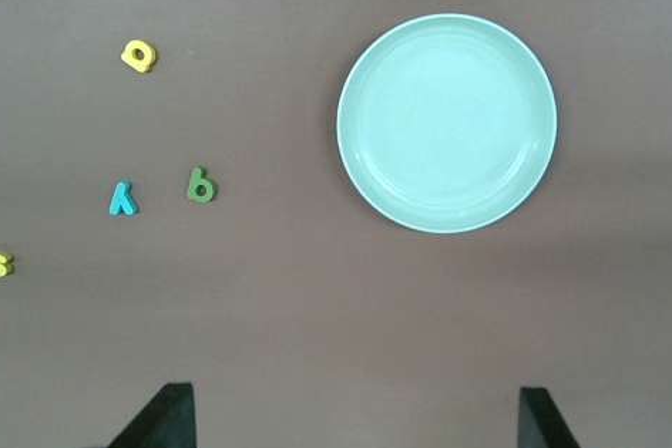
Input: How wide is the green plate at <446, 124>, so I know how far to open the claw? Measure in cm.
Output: roughly 20.0 centimeters
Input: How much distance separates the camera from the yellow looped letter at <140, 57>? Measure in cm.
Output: roughly 50.4 centimeters
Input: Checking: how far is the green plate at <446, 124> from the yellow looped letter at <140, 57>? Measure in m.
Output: roughly 0.289 meters
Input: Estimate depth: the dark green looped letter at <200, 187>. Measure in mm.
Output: roughly 537 millimeters
